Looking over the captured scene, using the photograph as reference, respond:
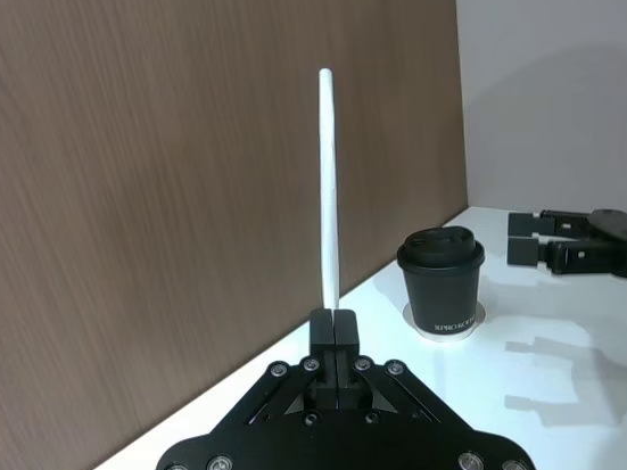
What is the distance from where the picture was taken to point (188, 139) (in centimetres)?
41.0

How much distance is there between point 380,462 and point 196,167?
1.170ft

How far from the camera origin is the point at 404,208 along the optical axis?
70.0cm

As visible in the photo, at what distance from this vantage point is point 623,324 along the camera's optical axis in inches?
18.72

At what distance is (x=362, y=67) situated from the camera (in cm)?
57.5

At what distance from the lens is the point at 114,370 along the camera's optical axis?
1.297 feet

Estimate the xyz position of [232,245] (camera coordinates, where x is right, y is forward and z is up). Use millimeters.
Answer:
(-84, 468, -10)

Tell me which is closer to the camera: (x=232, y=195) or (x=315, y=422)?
(x=315, y=422)

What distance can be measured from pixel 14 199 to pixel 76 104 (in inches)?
3.30

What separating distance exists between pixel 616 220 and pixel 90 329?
0.41m

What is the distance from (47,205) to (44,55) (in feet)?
0.35

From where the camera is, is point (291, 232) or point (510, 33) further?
point (510, 33)

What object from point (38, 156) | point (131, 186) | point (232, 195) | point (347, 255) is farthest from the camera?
point (347, 255)

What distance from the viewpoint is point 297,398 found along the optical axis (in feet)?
0.47

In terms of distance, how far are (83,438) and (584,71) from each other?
0.78m

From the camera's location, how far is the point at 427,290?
448mm

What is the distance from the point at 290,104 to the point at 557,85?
45.7 centimetres

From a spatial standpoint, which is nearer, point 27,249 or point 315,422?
point 315,422

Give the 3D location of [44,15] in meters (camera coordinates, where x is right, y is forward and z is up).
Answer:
(-0.191, 0.312, 0.156)

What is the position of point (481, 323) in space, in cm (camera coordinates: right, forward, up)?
(19.0, 50.4, -10.0)

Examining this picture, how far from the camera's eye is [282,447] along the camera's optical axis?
115 mm

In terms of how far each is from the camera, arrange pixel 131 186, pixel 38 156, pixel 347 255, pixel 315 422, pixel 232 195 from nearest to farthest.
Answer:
pixel 315 422
pixel 38 156
pixel 131 186
pixel 232 195
pixel 347 255

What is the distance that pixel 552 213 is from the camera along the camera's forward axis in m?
0.35
